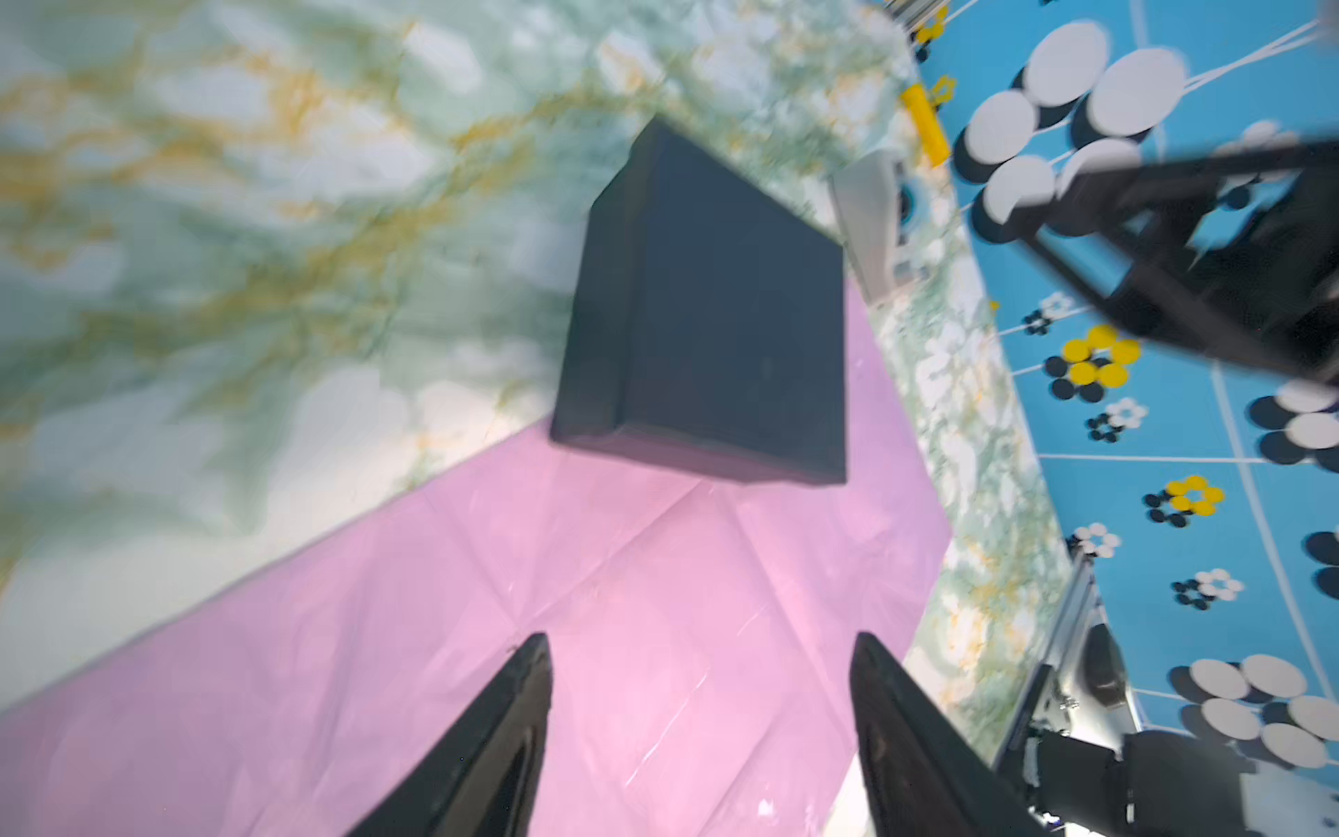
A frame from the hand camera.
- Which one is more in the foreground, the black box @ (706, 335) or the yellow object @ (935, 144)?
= black box
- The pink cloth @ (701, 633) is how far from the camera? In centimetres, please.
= 25.9
